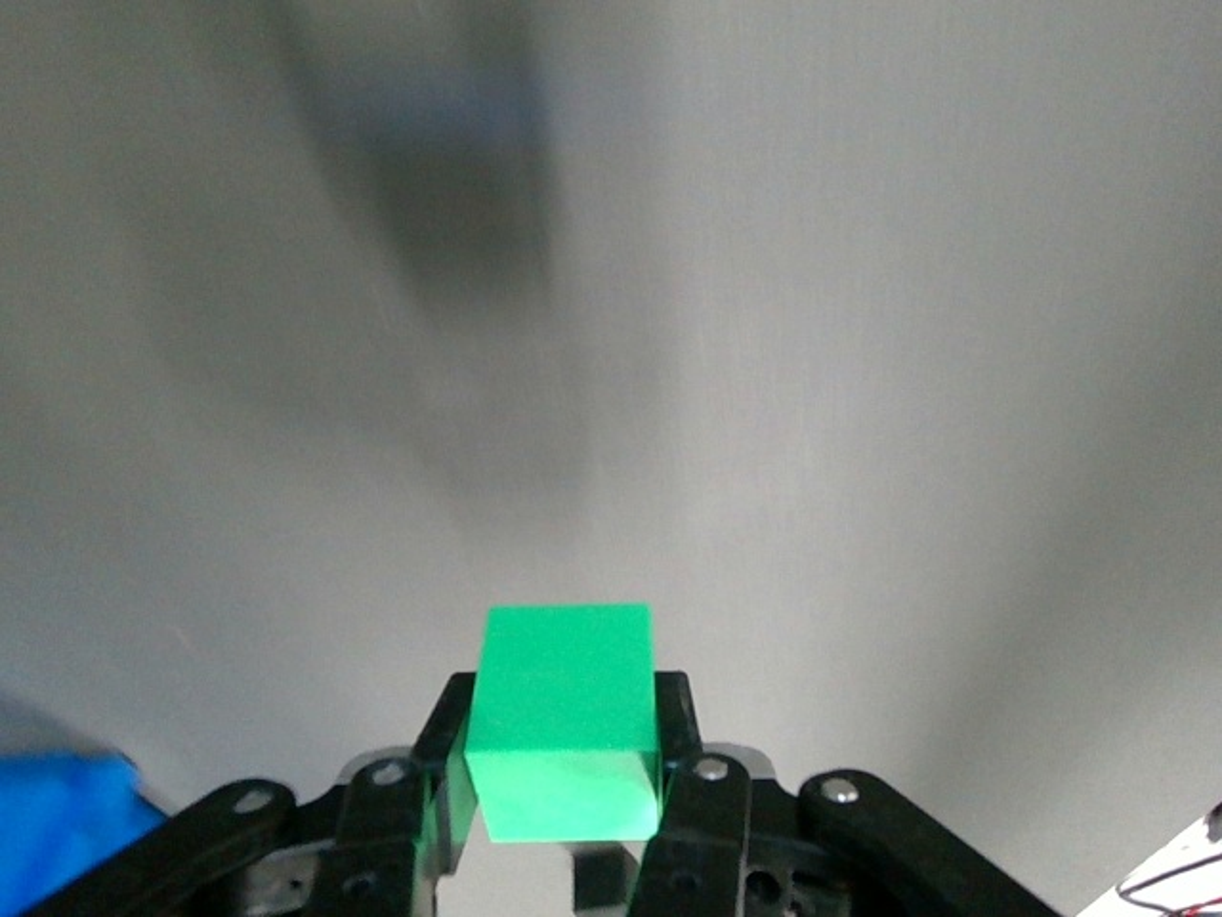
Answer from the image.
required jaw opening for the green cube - 34 millimetres
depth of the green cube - 133 millimetres
